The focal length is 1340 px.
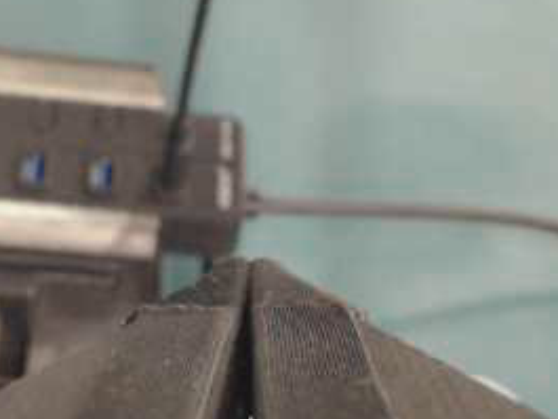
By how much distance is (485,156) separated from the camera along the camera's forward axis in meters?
0.511

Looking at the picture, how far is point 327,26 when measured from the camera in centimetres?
54.4

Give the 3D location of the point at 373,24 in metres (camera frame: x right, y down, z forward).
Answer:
(0.039, -0.076, 0.550)

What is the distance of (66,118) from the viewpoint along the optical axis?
41.5 centimetres

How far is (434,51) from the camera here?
21.48 inches

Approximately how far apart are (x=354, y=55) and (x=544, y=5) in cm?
9.7

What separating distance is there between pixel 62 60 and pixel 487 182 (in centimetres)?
16.7

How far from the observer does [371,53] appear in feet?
1.765

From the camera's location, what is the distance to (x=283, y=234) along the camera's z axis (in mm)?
469

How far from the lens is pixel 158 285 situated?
0.415 meters

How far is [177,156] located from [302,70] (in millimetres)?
133

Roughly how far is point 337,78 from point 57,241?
177 millimetres

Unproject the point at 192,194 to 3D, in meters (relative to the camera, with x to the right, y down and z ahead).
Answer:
(-0.026, -0.004, 0.402)

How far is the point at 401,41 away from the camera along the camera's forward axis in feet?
1.795

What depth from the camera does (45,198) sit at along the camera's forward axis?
393 mm

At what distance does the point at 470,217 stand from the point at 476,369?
0.052m

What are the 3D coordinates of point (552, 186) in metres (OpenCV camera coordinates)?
(0.104, -0.009, 0.507)
